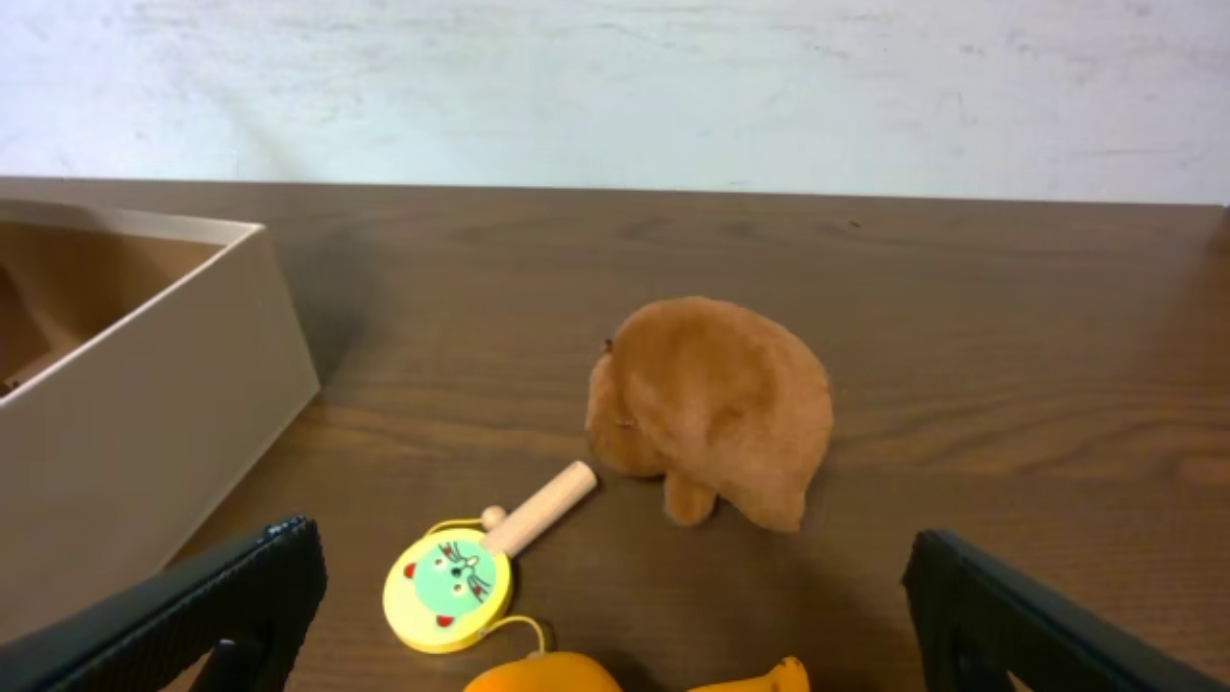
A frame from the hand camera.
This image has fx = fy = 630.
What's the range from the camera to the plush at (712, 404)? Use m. About 0.245 m
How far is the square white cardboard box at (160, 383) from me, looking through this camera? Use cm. About 24.6 cm
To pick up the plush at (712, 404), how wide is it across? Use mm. About 105 mm
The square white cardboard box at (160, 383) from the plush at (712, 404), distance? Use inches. About 8.6 in
